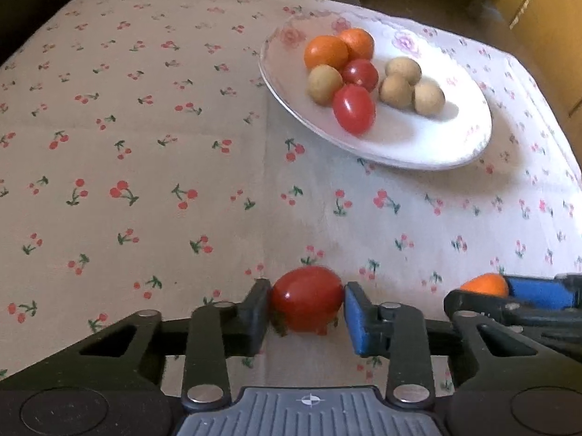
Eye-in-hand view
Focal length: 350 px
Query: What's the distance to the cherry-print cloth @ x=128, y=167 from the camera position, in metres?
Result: About 0.192 m
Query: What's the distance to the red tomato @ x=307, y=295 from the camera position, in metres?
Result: About 0.145 m
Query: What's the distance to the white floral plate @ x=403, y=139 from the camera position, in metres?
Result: About 0.250 m
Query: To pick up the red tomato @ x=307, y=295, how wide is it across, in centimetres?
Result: About 3.0 cm
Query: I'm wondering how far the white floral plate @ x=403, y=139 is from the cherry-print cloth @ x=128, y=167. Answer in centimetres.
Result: About 19.1 cm
